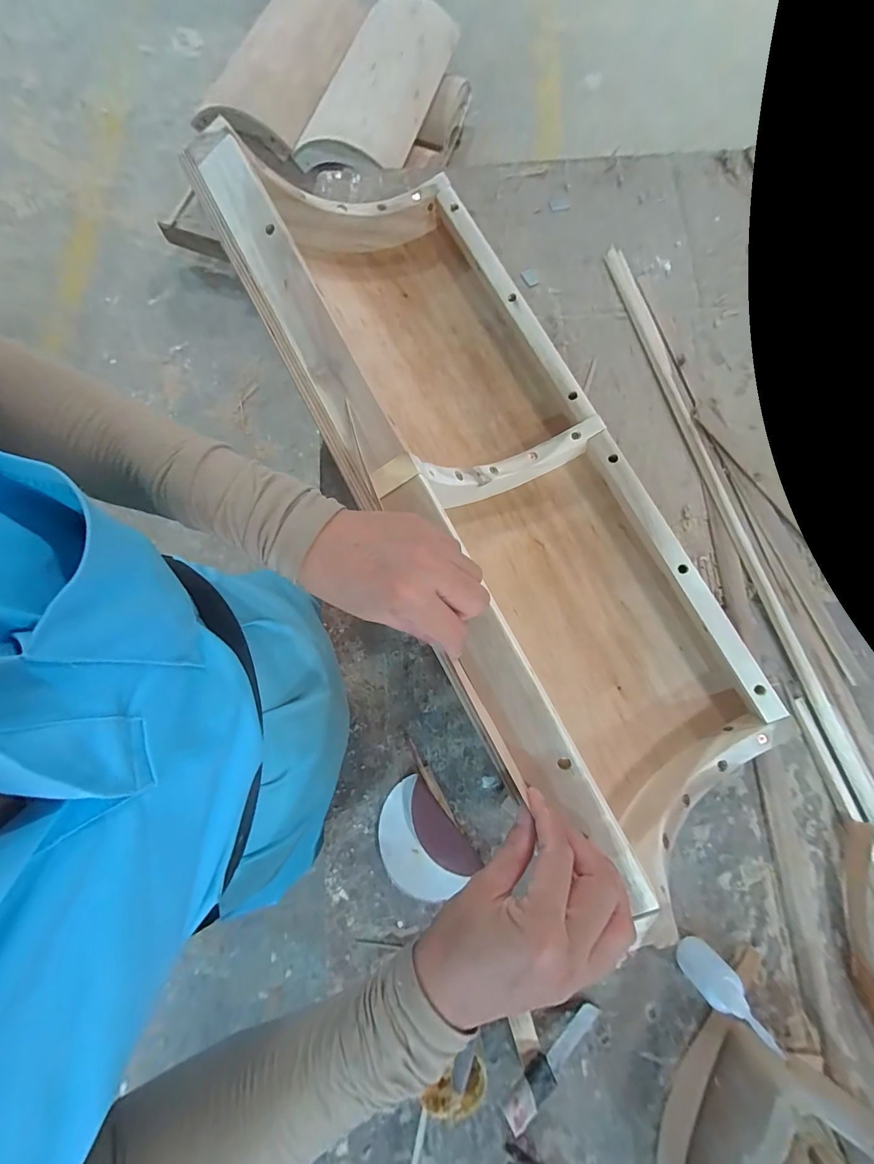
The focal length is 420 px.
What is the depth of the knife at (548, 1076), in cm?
36.9
